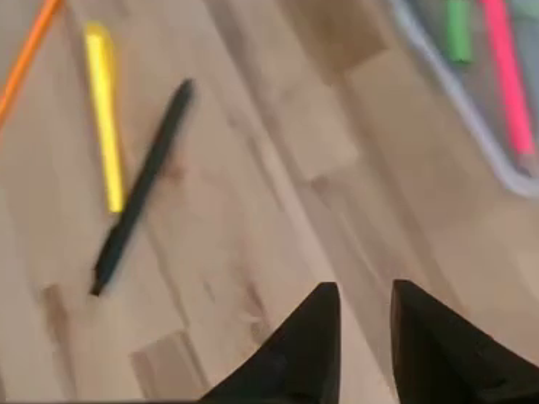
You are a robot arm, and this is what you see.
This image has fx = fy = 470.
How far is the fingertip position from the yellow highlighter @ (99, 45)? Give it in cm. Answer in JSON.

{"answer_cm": 28.7}

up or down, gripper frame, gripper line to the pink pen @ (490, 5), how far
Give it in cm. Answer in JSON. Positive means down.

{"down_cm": -7.5}

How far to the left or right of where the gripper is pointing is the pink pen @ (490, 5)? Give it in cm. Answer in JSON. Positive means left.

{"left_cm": -8.4}

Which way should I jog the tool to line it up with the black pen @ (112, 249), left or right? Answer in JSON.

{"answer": "left"}

